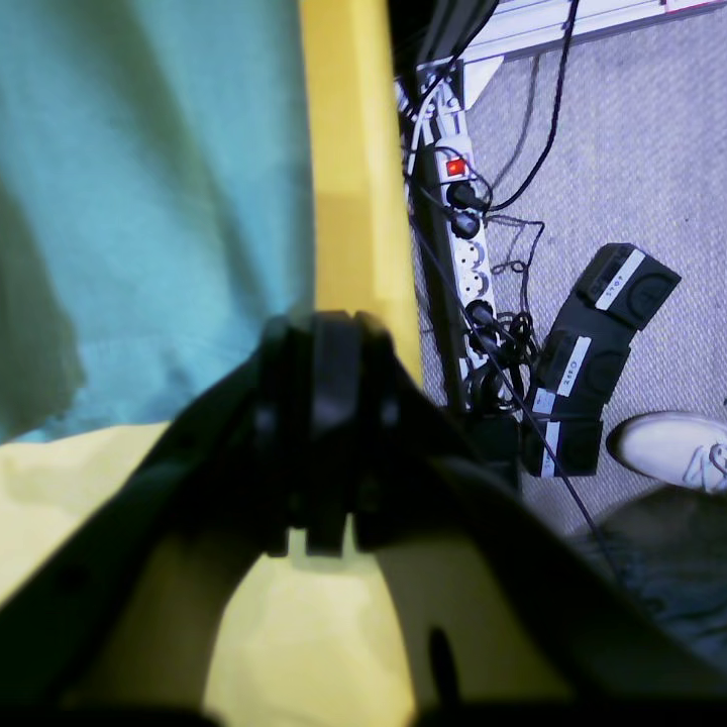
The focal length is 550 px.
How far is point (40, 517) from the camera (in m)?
0.17
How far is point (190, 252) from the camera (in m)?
0.13
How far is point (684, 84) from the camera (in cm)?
79.1
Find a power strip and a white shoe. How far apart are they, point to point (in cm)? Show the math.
Power strip: pixel (469, 256), depth ≈ 83.9 cm
White shoe: pixel (698, 454), depth ≈ 86.9 cm
Offset in the image plane ≈ 48.6 cm
Depth offset = 86.9 − 83.9 = 3.0 cm
Distance = √(offset in the image plane² + depth offset²) = √(48.6² + 3.0²) = 48.7 cm
